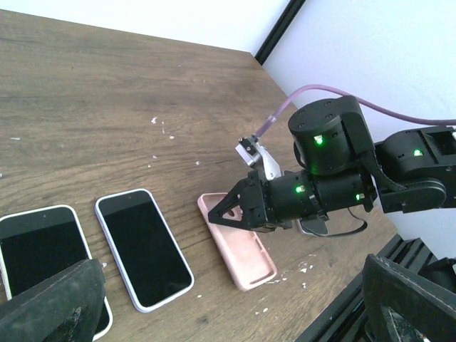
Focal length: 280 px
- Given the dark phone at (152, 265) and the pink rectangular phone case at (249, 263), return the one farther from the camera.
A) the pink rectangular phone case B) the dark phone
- A) the pink rectangular phone case
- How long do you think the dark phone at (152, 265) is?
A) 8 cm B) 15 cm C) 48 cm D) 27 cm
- B) 15 cm
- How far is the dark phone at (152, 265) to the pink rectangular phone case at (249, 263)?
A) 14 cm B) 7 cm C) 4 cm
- A) 14 cm
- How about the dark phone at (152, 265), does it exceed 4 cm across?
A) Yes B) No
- A) Yes
